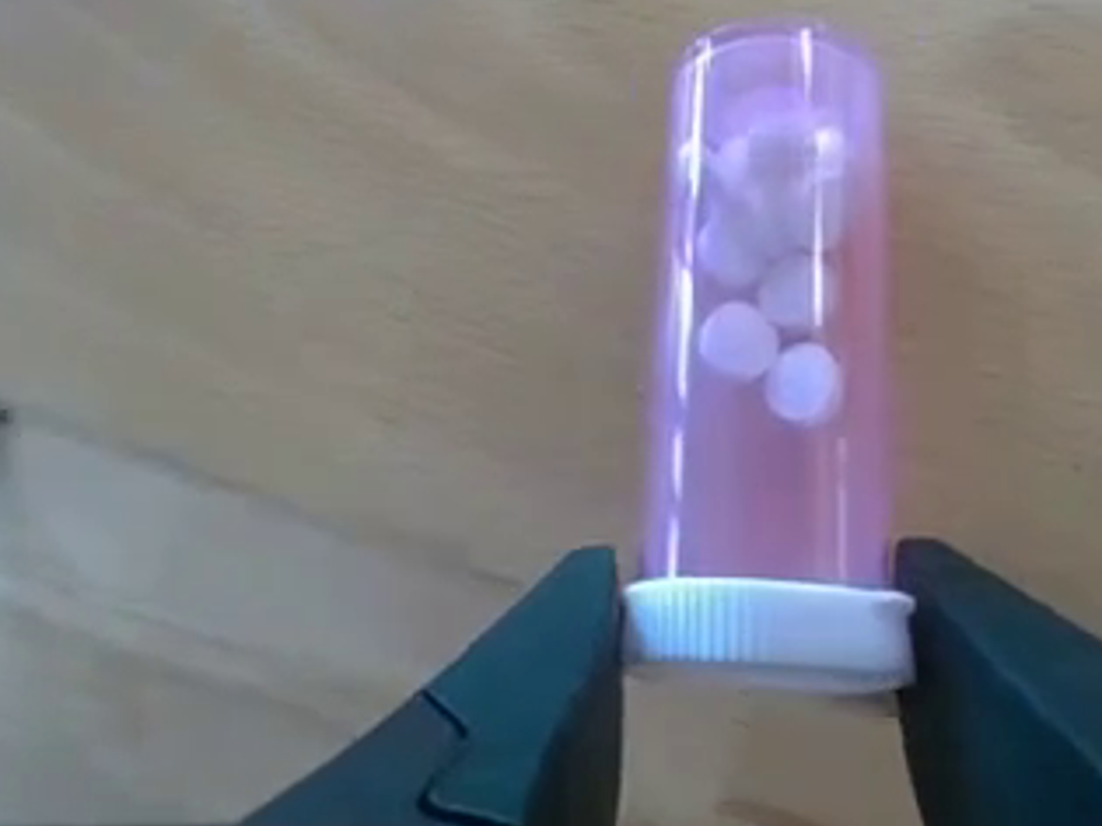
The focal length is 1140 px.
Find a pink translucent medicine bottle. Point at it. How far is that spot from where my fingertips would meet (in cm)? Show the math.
Where the fingertips would meet: pixel (769, 590), depth ≈ 10.9 cm
Pink translucent medicine bottle: pixel (764, 603), depth ≈ 9.0 cm
Ahead = object depth - fingertip depth = 9.0 - 10.9 = -1.9 cm
Right of the fingertips ≈ -0.2 cm
Down from the fingertips ≈ -0.2 cm
Total distance = √(ahead² + right² + down²) = √((-1.9)² + (-0.2)² + (-0.2)²) = 1.9 cm
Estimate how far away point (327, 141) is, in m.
0.146
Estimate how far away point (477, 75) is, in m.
0.144
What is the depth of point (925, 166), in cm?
12.7
